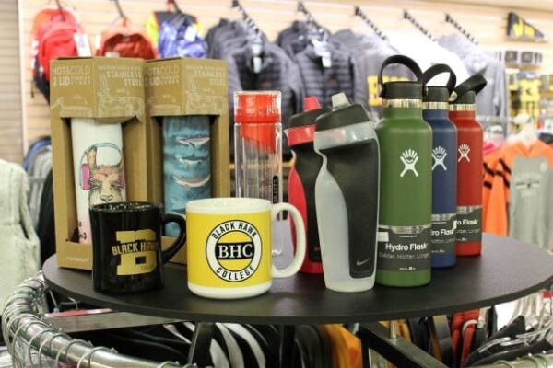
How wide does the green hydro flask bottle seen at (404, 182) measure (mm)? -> ~62 millimeters.
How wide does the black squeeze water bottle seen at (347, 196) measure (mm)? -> ~74 millimeters.
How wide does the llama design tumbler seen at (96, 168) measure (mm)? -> ~68 millimeters.
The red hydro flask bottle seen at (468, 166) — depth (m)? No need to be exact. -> ~1.36 meters.
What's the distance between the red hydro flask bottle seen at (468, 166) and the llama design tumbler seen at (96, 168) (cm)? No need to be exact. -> ~52 centimeters.
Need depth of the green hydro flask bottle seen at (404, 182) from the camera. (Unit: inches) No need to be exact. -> ~47 inches.
